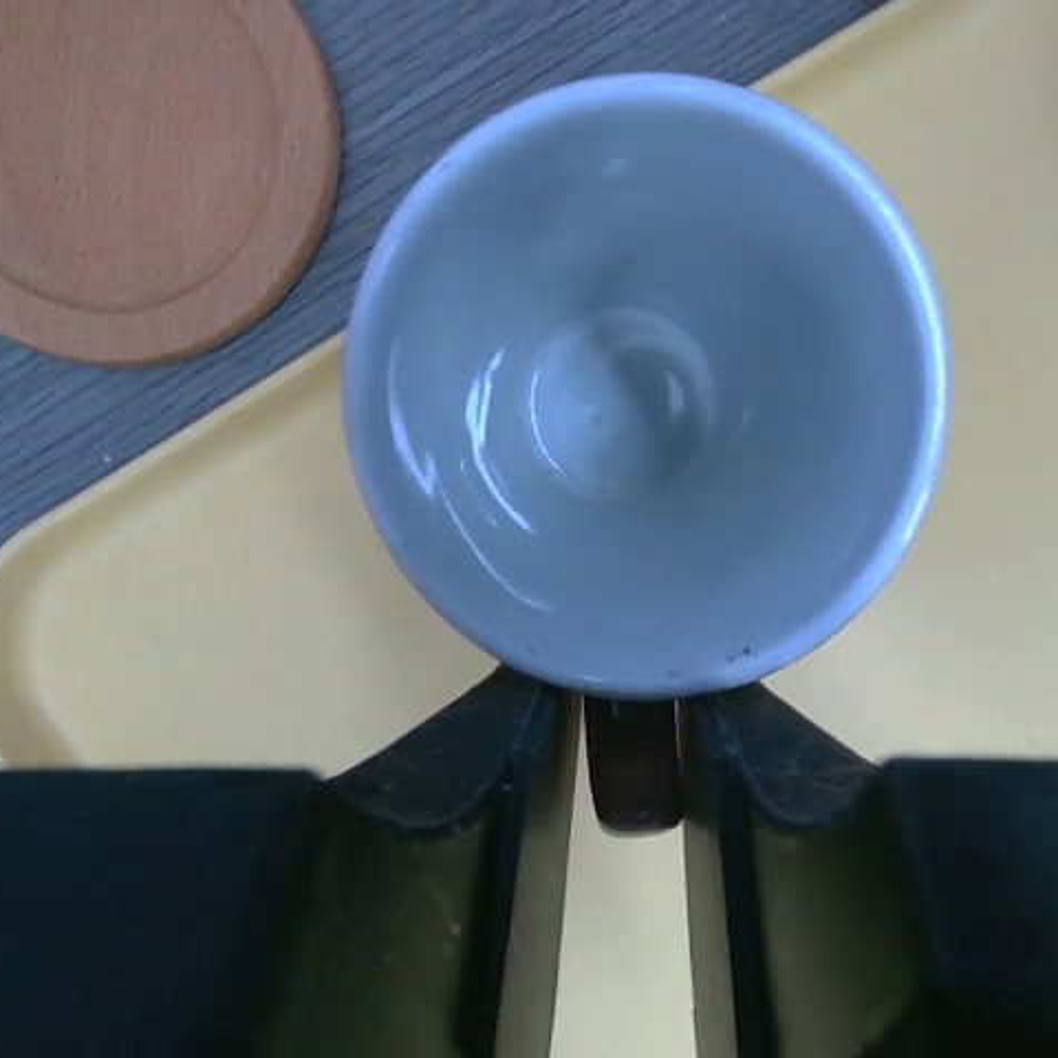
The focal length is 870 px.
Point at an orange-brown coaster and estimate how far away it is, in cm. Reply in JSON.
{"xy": [135, 159], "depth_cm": 16.9}
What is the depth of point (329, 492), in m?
0.18
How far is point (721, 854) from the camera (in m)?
0.08
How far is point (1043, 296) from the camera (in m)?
0.19
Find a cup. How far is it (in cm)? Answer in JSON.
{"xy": [644, 362], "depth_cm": 12.7}
